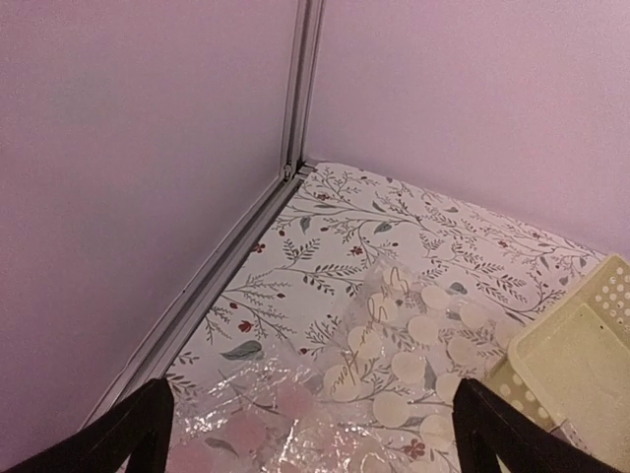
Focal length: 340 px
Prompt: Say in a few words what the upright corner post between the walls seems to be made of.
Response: Metal, probably aluminium

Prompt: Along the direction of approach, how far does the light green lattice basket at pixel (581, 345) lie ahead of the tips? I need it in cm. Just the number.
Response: 14

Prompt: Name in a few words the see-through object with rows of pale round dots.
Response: A clear plastic bag or sheet

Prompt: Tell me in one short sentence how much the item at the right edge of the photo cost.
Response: I can't tell its price from the photo.

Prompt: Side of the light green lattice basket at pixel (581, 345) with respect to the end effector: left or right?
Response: right

